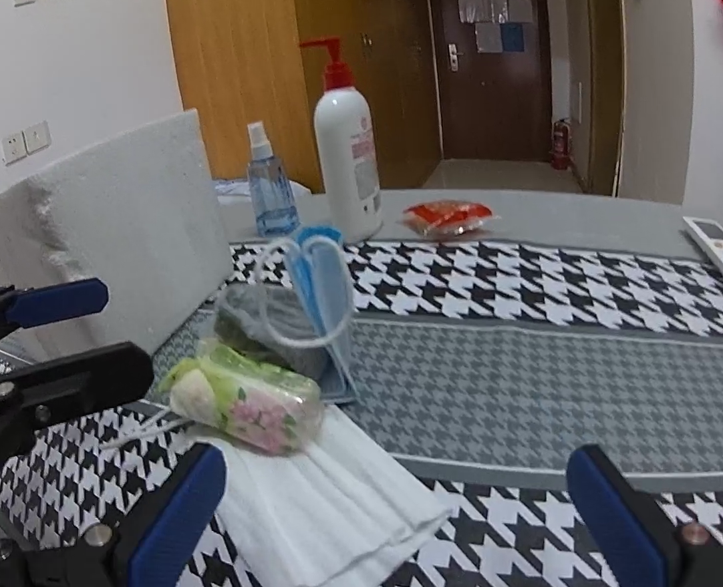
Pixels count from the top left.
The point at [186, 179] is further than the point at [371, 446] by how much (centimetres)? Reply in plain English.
Roughly 12.5 cm.
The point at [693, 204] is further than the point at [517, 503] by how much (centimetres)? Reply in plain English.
Roughly 80.8 cm.
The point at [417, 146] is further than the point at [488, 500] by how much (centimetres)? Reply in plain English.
Roughly 271.8 cm.
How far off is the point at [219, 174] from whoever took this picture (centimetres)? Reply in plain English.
Looks like 163.7 cm.
